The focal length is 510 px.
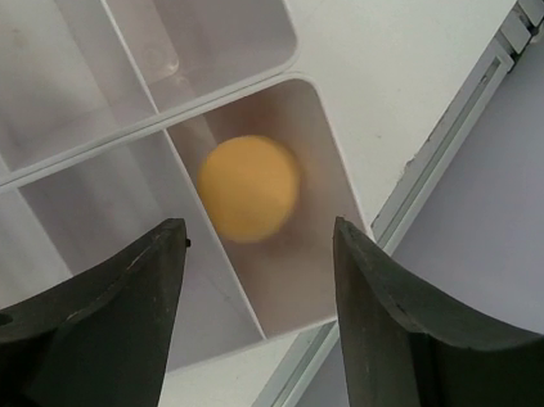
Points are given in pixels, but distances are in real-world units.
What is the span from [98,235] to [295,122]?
14.2cm

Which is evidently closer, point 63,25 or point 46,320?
point 46,320

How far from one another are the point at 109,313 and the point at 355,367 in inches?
2.06

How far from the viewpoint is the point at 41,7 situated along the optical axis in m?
0.239

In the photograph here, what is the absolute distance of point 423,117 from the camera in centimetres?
35.6

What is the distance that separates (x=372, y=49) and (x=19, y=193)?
0.228m

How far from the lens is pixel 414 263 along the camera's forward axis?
38.7 centimetres

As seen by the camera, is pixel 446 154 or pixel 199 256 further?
pixel 446 154

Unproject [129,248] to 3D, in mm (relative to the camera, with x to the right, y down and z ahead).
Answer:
(-33, 10, 118)

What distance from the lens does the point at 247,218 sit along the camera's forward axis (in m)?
0.199

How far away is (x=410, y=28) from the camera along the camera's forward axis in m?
0.337

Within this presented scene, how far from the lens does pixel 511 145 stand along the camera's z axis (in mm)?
388

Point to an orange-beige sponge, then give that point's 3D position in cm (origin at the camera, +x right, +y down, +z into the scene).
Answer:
[247,186], at (-0.9, -0.7, 19.6)

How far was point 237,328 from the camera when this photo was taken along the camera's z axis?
209mm

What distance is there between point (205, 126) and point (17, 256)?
118 millimetres

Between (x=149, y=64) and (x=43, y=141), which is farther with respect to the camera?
(x=149, y=64)

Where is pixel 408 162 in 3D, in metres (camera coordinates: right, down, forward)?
(0.098, -0.030, 0.358)

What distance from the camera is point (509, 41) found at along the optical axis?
1.322 ft
